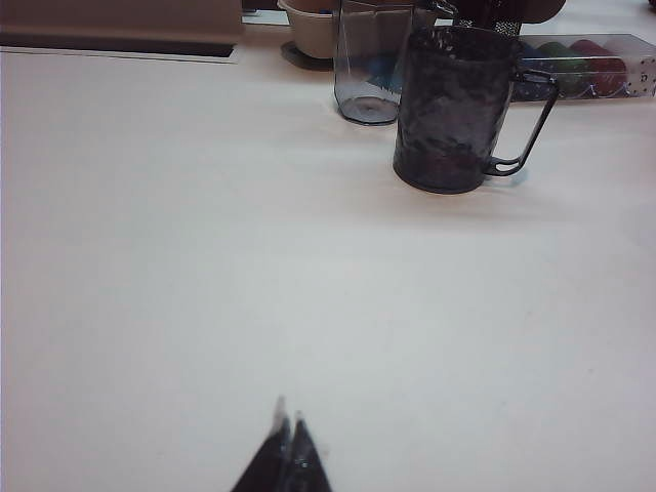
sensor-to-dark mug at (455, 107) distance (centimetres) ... 30.5
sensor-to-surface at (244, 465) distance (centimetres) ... 19.2
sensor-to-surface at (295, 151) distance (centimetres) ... 39.0
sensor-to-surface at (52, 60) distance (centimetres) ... 52.6
